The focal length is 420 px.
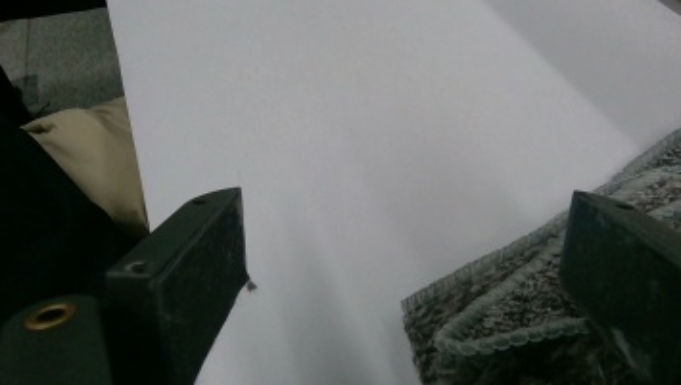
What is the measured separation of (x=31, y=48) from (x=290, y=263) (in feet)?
5.575

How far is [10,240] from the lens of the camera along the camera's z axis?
0.823 ft

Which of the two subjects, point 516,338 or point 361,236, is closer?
point 516,338

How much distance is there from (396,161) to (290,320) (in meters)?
0.078

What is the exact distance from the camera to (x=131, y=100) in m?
0.217

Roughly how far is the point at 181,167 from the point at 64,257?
123mm

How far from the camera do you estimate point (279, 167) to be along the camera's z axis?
0.604 feet

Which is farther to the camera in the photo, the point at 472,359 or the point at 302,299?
the point at 302,299

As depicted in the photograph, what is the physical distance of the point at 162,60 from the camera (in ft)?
0.764

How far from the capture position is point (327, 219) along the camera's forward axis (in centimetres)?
16.7

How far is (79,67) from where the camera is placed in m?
1.348

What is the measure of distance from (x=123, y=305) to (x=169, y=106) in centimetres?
16.9

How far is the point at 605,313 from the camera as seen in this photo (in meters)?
0.079

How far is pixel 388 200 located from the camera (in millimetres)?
170

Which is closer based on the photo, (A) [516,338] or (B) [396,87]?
(A) [516,338]

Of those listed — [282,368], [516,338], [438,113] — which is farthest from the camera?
[438,113]

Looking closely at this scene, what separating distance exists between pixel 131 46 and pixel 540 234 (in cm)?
23.6

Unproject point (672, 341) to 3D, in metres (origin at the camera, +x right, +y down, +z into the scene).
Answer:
(0.051, 0.023, 0.061)

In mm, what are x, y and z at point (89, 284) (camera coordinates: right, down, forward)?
(-148, 54, 254)

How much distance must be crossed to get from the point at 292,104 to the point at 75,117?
23.2 cm

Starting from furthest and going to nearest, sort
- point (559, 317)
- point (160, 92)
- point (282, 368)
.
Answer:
1. point (160, 92)
2. point (282, 368)
3. point (559, 317)

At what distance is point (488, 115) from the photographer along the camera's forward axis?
7.41 inches

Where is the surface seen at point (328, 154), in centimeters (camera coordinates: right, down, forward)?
(-0.5, -1.7, 18.6)
